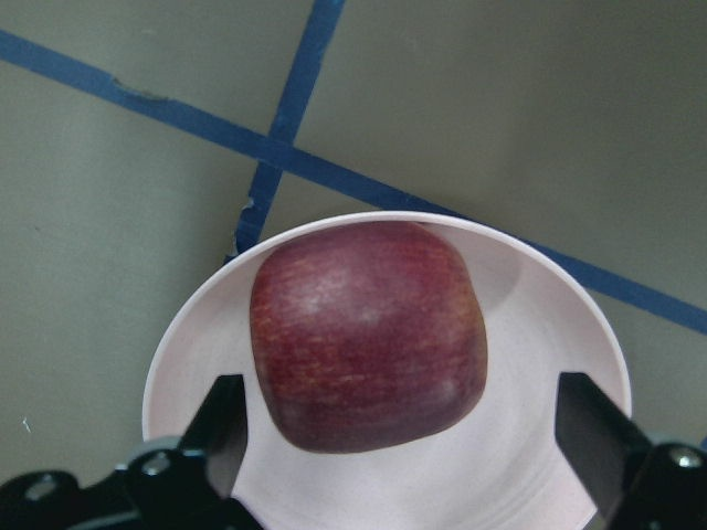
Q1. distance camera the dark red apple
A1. approx. 13.6 centimeters

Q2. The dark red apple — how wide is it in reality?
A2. approx. 6.5 centimeters

